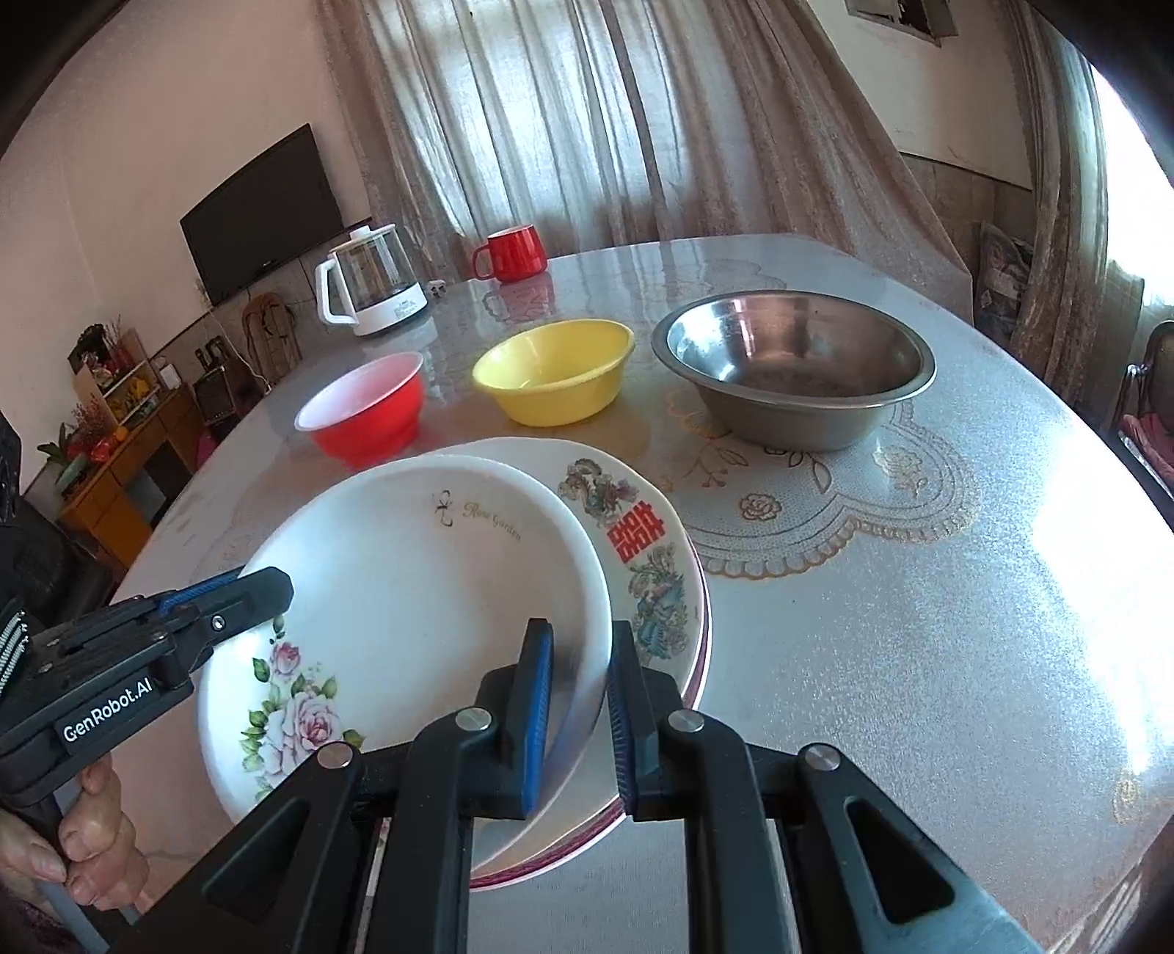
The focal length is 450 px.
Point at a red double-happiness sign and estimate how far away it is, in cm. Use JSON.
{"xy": [646, 536], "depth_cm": 16.4}
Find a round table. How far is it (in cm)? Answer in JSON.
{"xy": [954, 588], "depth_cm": 14.9}
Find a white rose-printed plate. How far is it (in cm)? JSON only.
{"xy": [412, 588], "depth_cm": 16.2}
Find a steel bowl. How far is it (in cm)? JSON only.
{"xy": [793, 368], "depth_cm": 27.4}
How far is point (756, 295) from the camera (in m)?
0.27
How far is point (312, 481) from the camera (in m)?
0.34
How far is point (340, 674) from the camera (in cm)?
14.9
